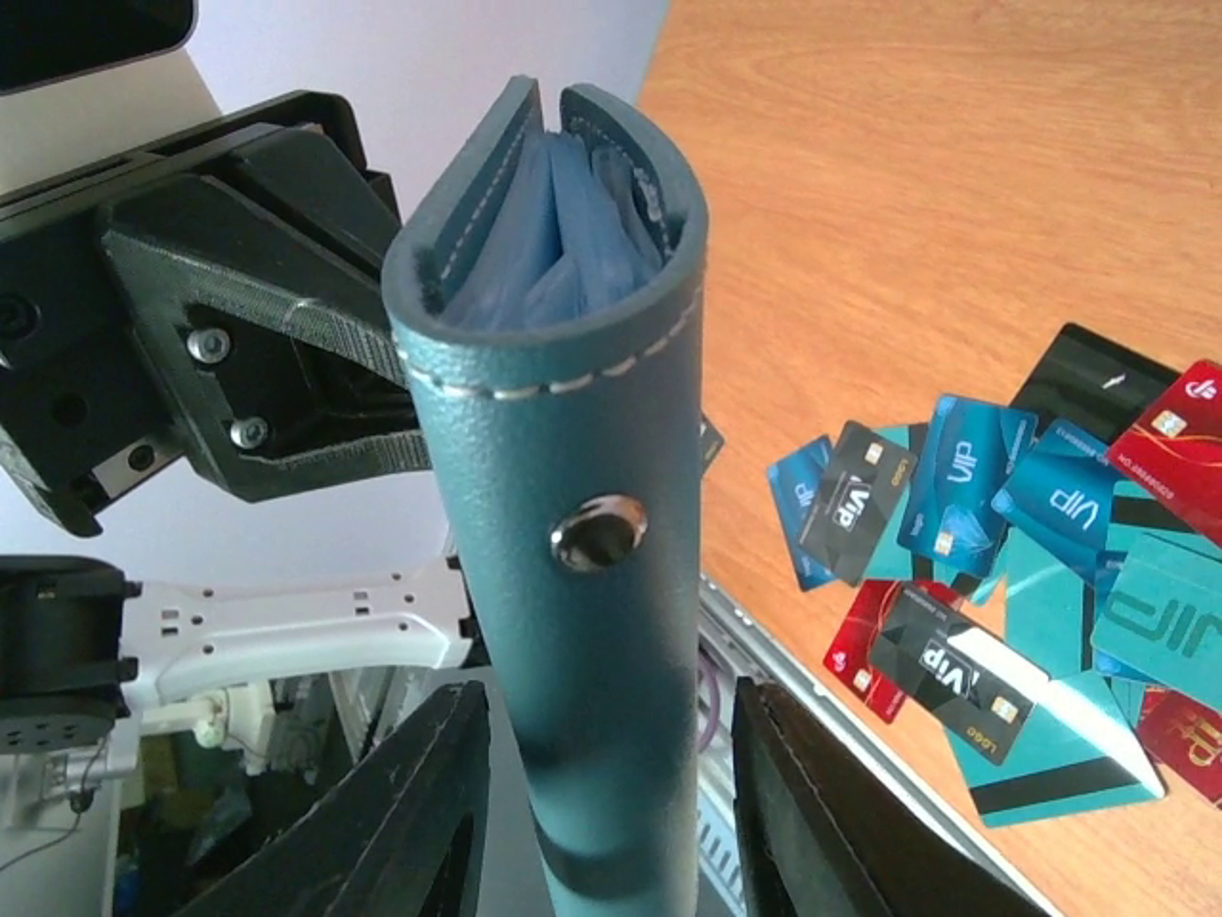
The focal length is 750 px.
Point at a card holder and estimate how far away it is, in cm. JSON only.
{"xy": [562, 392], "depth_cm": 4.5}
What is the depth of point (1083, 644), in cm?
33.3
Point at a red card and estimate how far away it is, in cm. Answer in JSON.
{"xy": [1169, 449], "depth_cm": 31.2}
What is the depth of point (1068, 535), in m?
0.342
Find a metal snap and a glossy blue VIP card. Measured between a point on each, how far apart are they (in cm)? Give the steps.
Metal snap: at (596, 535), depth ≈ 5.2 cm
Glossy blue VIP card: at (978, 440), depth ≈ 38.2 cm
Gap across the image ≈ 19.2 cm
Depth gap = 38.2 - 5.2 = 33.0 cm
Straight-line distance = √(gap across the image² + depth gap²) = √(19.2² + 33.0²) = 38.2 cm
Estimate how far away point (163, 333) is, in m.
0.136
